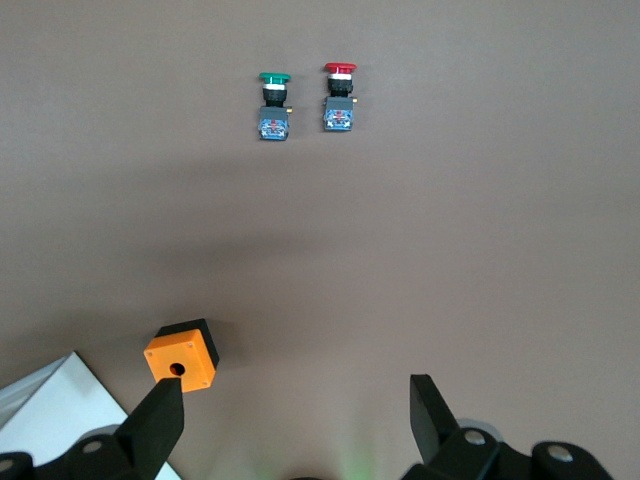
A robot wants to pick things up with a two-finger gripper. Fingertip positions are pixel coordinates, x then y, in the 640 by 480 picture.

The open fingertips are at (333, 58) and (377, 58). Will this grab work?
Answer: No

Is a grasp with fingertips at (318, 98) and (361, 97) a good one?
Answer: Yes

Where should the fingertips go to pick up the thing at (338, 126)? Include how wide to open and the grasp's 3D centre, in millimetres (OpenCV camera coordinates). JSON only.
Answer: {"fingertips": [[317, 97], [363, 98]], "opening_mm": 58, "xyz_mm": [23, -179, 482]}

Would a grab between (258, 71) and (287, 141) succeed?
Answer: Yes

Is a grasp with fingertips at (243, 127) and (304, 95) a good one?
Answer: Yes

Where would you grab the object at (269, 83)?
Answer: [[254, 105], [300, 108]]

